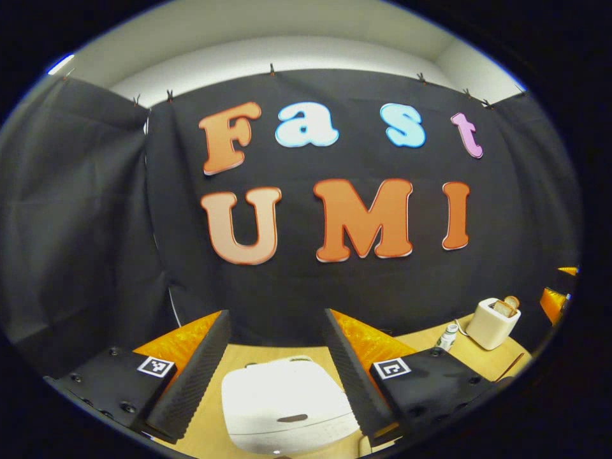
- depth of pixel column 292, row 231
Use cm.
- Approximately 70.2 cm.
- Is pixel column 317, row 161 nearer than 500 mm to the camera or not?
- No.
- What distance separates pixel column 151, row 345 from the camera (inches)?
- Approximately 2.9 in.
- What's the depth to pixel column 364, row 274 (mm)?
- Approximately 671 mm.
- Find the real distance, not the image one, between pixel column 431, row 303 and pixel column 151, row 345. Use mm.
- Approximately 893 mm.
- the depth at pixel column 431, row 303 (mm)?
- Approximately 668 mm.
